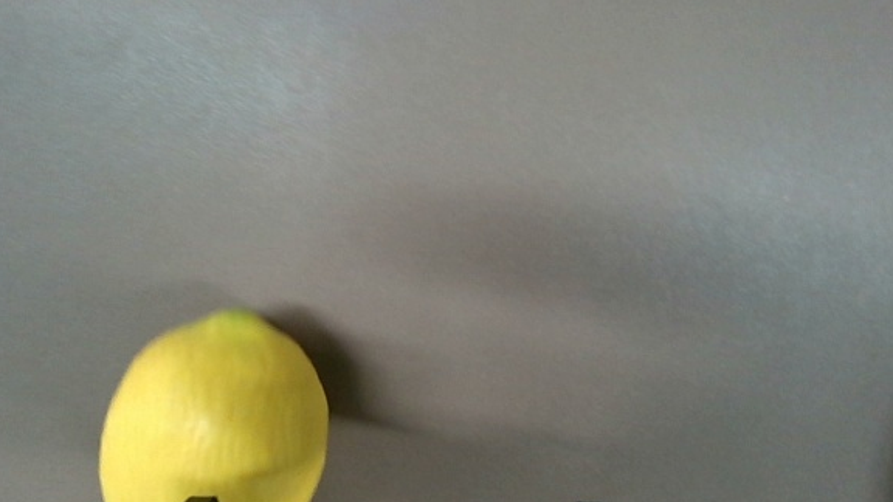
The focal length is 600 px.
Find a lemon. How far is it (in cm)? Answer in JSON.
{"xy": [219, 406], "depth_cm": 16.6}
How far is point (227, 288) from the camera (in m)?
0.206
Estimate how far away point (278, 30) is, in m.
0.187
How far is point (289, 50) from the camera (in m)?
0.189
